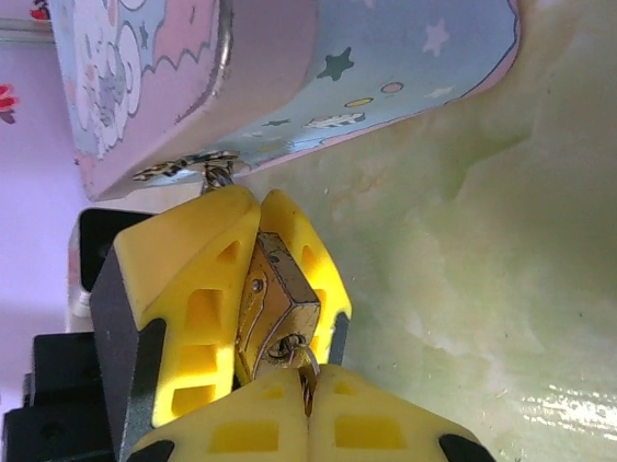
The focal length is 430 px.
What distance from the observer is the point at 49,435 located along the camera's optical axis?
0.383ft

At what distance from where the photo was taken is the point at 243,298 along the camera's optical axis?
10.4cm

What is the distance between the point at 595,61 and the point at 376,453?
3.37 inches

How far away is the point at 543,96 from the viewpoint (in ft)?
0.31

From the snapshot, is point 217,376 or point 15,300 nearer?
point 217,376

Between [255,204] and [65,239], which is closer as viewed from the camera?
[255,204]

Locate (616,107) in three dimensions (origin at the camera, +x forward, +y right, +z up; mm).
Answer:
(85, 61, 24)

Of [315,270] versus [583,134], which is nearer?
[583,134]

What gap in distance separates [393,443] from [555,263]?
6.0cm

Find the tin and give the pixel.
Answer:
(384, 59)

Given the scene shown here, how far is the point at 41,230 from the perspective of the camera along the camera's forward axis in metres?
0.70

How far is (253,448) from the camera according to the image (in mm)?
73

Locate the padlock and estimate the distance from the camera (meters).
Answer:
(273, 299), 0.096 meters

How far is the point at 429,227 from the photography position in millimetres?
130

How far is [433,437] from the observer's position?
64mm

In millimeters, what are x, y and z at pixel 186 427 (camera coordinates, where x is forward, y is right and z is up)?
(67, -19, -31)

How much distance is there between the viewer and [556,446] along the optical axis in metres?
0.11

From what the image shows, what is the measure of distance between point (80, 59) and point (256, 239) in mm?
106

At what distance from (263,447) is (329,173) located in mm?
111

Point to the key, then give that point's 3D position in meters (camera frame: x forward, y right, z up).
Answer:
[298,355], at (0.098, -0.002, -0.028)
